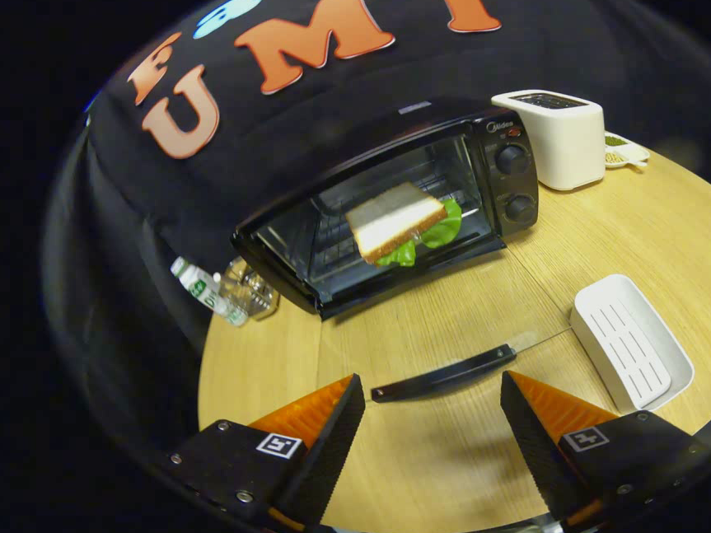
Question: Give me the depth of the toaster oven @ (386,210).
Answer: The camera is 12.7 inches from the toaster oven @ (386,210).

Question: Which sits further from the lens, pixel (272,95) or pixel (582,242)?
Answer: Pixel (272,95) is the more distant one.

Question: Distance of the wooden table @ (633,218) from the lens?
Answer: About 8.6 inches.

Question: Find the distance between pixel (451,451) and the camera.
Answer: Somewhere near 7.2 inches.

Question: In terms of distance from the camera, does pixel (326,302) exceed pixel (271,114)? Answer yes or no.
Answer: No

Question: Please report the distance between the lens and pixel (270,371).
Answer: About 14.2 inches from the camera.

